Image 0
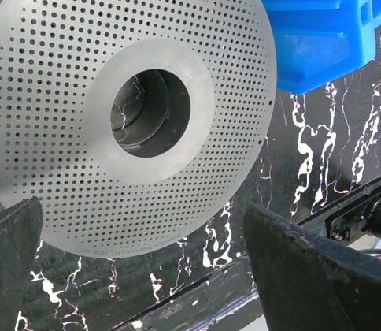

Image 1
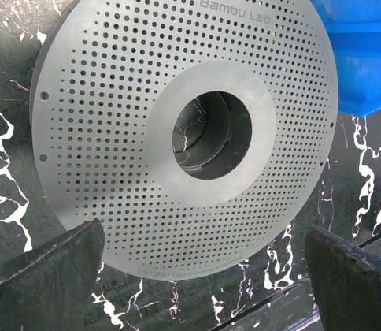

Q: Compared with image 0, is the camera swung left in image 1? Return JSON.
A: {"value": "yes"}
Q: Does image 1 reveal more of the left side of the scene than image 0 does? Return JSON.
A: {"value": "yes"}
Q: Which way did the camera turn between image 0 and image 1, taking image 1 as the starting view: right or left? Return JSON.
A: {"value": "right"}
